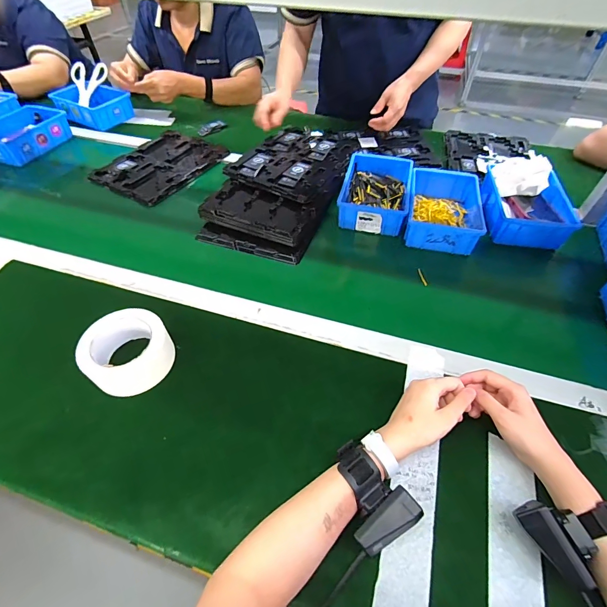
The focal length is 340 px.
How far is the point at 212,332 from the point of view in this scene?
52.9 centimetres

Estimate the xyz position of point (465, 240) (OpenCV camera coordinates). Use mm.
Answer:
(301, -118, 630)

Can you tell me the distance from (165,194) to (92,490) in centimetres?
59.8

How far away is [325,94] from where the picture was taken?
1041mm

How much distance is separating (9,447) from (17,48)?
4.815ft

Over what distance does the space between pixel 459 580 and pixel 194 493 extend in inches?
11.66

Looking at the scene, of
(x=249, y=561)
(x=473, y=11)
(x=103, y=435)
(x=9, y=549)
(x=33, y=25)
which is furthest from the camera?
(x=33, y=25)

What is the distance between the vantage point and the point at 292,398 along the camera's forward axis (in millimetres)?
471

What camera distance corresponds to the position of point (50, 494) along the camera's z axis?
0.389 meters

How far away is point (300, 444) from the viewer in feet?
1.426

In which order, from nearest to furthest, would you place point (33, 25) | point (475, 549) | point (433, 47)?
point (475, 549)
point (433, 47)
point (33, 25)

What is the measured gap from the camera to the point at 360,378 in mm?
484

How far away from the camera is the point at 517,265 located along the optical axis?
27.51 inches

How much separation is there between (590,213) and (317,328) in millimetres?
702

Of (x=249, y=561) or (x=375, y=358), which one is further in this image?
(x=375, y=358)

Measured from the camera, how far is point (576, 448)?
44.2 cm

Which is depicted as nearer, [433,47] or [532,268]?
[532,268]

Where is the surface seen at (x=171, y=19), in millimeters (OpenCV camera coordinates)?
(-439, -945, 1130)

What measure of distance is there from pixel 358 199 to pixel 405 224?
5.36 inches

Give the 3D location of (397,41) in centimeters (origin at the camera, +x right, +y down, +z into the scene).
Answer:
(23.2, -64.5, 83.6)

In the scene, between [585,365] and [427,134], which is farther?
[427,134]

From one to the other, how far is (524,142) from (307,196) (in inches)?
27.55

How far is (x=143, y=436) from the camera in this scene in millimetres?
437
